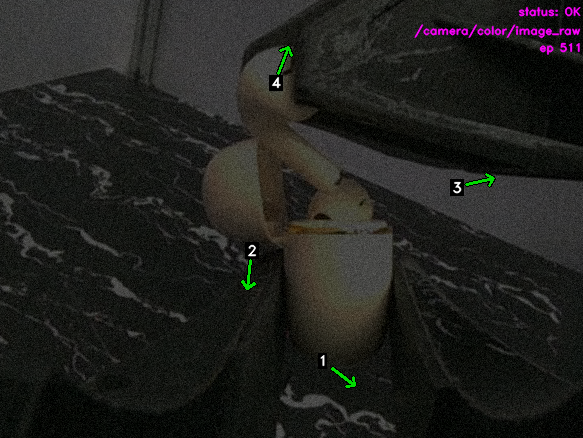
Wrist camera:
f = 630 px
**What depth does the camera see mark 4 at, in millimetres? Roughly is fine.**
118 millimetres.

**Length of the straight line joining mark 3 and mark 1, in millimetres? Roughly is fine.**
437 millimetres.

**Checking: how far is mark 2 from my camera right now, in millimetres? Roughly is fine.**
120 millimetres.

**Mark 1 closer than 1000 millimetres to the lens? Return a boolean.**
True

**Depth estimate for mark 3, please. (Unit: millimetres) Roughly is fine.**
827 millimetres.

